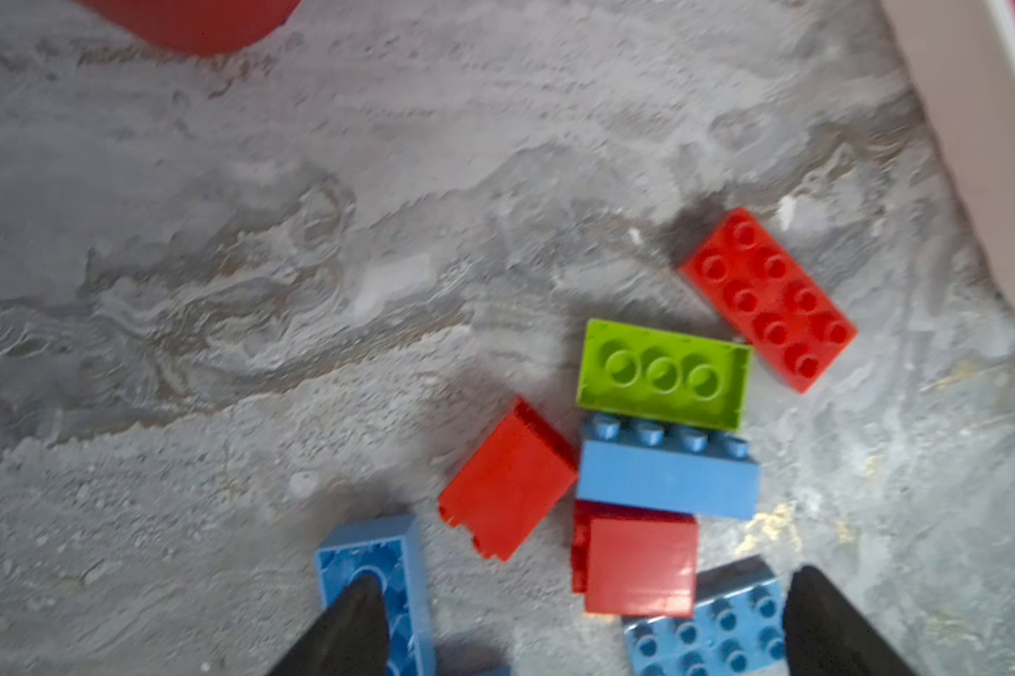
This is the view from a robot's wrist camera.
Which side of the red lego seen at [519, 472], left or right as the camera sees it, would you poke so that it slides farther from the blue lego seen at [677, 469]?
right
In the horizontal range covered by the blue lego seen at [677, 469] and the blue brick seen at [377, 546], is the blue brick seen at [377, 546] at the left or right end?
left
